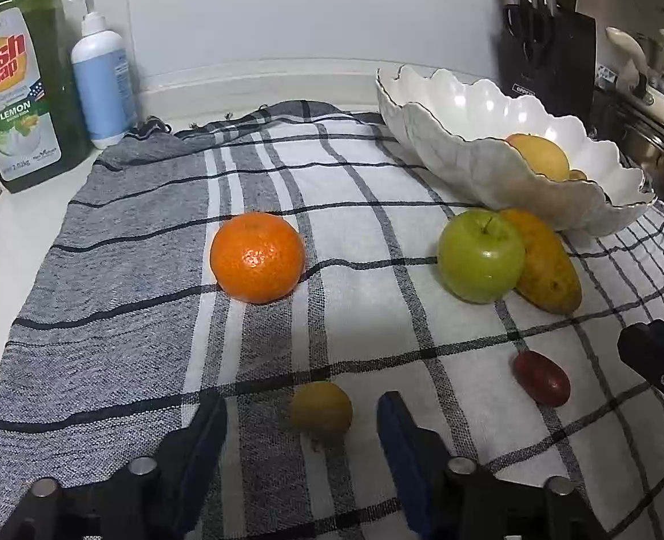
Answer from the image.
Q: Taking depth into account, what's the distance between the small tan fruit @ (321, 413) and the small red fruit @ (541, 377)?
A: 103mm
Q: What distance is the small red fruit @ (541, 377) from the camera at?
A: 135mm
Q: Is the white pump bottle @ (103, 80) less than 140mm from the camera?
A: nope
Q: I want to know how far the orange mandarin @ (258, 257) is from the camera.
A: 152mm
